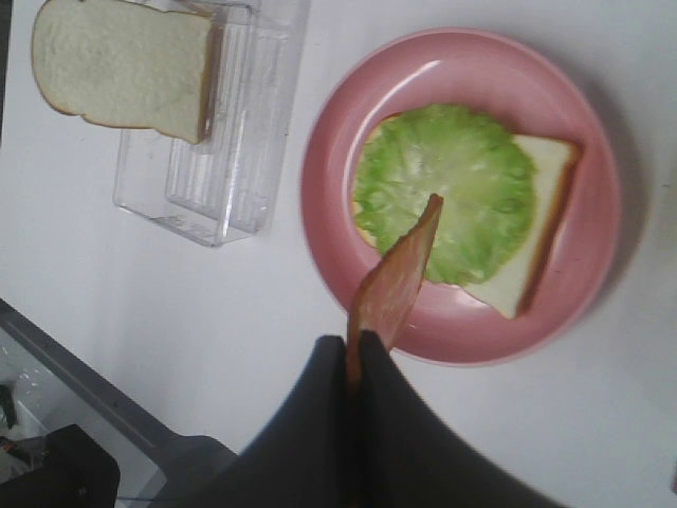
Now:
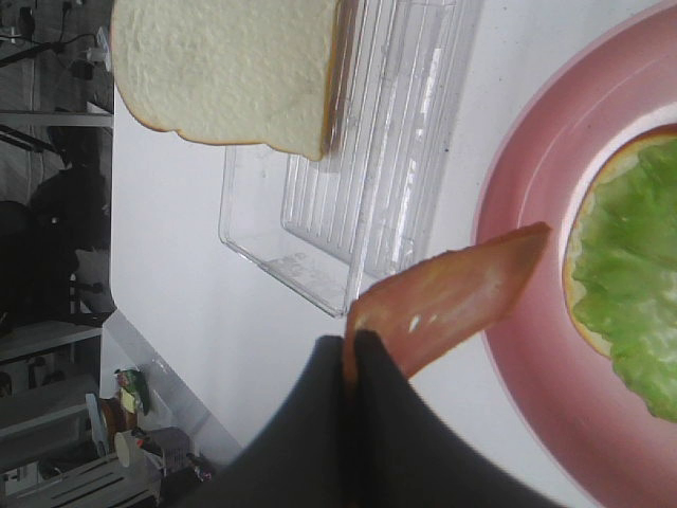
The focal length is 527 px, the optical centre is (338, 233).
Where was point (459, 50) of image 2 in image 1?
[292, 68]
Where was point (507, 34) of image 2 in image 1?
[319, 59]
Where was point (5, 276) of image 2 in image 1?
out of view
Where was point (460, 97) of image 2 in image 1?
[293, 99]
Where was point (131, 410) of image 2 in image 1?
out of view
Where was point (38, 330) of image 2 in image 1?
out of view
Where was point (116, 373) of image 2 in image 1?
out of view
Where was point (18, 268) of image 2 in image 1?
out of view
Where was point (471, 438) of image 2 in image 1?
[305, 331]
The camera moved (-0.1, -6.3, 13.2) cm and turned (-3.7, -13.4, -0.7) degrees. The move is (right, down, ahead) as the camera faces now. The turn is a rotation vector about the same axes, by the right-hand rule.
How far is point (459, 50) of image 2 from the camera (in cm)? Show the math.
Same point in image 1: (292, 68)
Lens distortion: small
Without the rotation = (292, 68) rotated by (3.7, 13.4, 0.7) degrees = (419, 28)
Shift in x = 419 - 459 = -40 px
Pixels from centre = 419 - 338 = 81 px
Depth = (focal length * move right - pixels from centre * move ahead) / shift = (527 * (-0.1) - 81 * 13.2) / (-40) = (-52.7 - 1069.2) / (-40) = -1121.9 / (-40) = 28.0 cm
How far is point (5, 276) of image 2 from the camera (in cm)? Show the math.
Same point in image 1: out of view, so can't triangulate
Estimated depth: about 207.9 cm
